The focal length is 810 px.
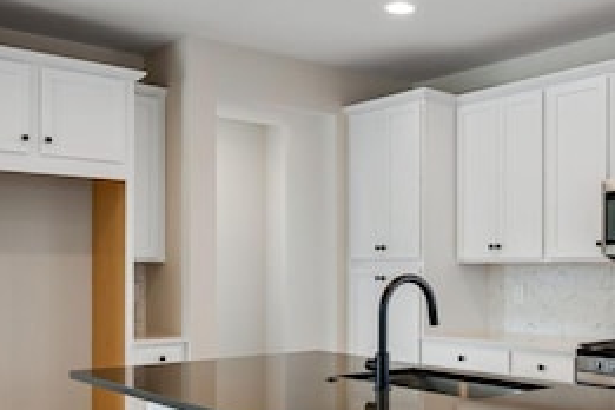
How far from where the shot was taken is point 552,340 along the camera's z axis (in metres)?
4.48

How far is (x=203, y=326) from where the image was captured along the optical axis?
5.04 meters

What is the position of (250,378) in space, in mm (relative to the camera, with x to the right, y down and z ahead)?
(-184, 588, 2805)

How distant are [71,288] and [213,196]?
1.07m

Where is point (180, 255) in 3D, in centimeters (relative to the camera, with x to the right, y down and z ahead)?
(-73, 32, 511)

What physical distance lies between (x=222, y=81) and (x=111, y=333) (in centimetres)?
164

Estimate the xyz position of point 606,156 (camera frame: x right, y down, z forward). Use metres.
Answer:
(1.57, -0.27, 4.13)

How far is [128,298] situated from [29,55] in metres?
1.36

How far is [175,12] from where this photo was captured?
186 inches

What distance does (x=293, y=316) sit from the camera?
576 cm

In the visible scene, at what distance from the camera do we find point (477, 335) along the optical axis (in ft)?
16.3

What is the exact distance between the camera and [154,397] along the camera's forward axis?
248 centimetres

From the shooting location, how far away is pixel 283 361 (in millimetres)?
3275

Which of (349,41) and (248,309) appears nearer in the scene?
(349,41)

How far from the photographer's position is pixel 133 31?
5.14 meters

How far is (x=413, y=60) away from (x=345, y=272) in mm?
1484

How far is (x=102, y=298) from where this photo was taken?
527cm

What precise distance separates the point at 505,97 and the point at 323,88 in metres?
1.35

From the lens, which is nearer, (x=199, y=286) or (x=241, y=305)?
(x=199, y=286)

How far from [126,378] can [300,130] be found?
321cm
